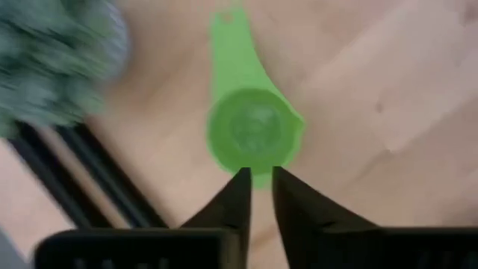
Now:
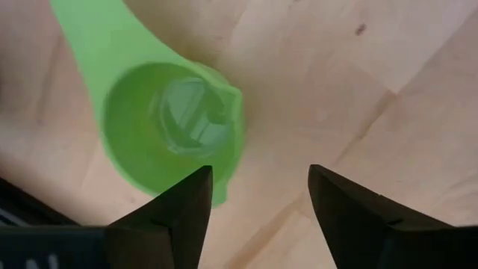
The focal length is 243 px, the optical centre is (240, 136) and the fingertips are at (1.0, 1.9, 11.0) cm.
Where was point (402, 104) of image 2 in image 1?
[393, 160]
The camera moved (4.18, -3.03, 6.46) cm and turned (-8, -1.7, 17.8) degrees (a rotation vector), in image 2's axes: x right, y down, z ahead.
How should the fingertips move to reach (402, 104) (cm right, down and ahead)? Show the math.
In image 1: (393, 160)
Lens distortion: small
Without the rotation = (393, 160) rotated by (8, 1.7, -17.8) degrees = (399, 76)
Disparity in y = 76 - 104 = -28 px
Pixels from centre = 76 - 136 = -60 px
Depth = (focal length · move down - pixels from centre · move ahead) / disparity = (243 · (-3.03) - (-60) · 6.46) / (-28) = (-736.29 - (-387.6)) / (-28) = -348.69 / (-28) = 12.5 cm
Right of the camera = (x - centre x) · depth / focal length = (402 - 240) · 12.5 / 243 = 8.3 cm
Down from the camera = (y - centre y) · depth / focal length = (104 - 136) · 12.5 / 243 = -1.6 cm
From the fingertips = (right, down, depth) - fingertips = (8.3, -1.6, 12.5) - (1.0, 1.9, 11.0) = (7.3, -3.5, 1.5) cm
Would the fingertips close on that exact spot? no
